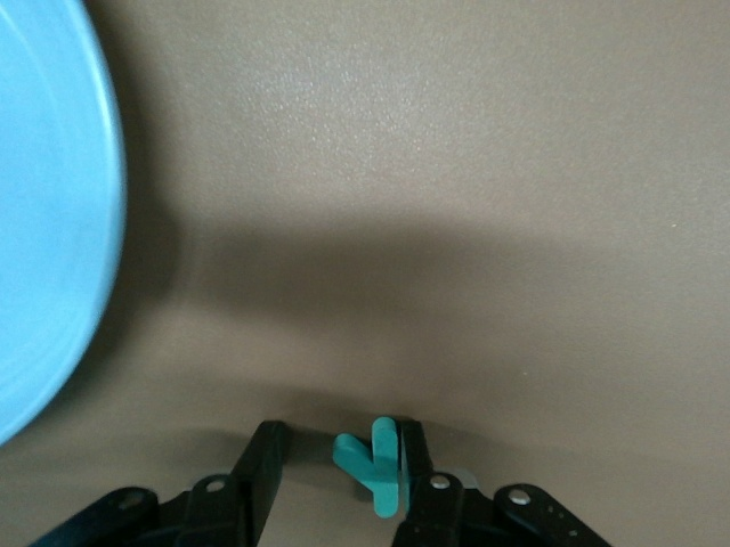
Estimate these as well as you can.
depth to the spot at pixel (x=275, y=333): 145 mm
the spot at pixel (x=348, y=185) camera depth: 136 mm
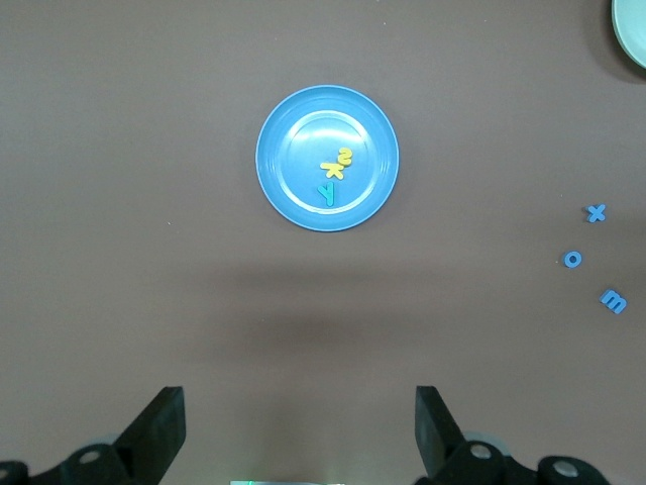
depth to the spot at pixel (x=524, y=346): 612 mm
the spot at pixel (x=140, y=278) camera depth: 594 mm
